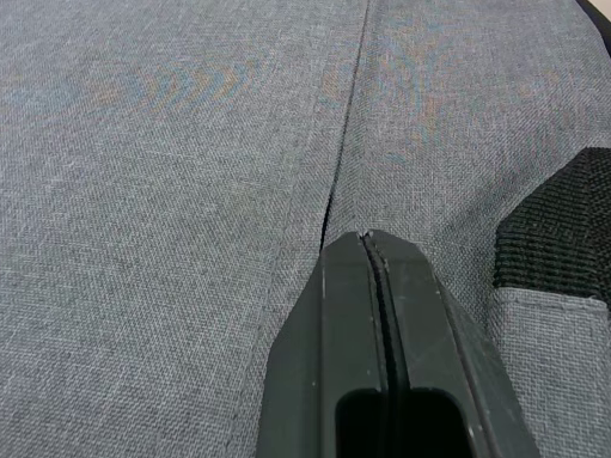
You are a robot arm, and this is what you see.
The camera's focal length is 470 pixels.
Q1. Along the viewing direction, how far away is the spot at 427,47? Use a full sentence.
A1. From the viewpoint of this photo, the spot at 427,47 is 14.4 cm away.

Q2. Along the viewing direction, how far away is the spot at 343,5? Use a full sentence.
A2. From the viewpoint of this photo, the spot at 343,5 is 15.7 cm away.

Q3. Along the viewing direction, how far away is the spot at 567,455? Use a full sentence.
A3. From the viewpoint of this photo, the spot at 567,455 is 7.5 cm away.

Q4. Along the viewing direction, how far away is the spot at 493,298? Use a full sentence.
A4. From the viewpoint of this photo, the spot at 493,298 is 9.4 cm away.

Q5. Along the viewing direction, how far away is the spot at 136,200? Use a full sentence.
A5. From the viewpoint of this photo, the spot at 136,200 is 11.7 cm away.

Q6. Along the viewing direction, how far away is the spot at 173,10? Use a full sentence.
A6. From the viewpoint of this photo, the spot at 173,10 is 17.4 cm away.

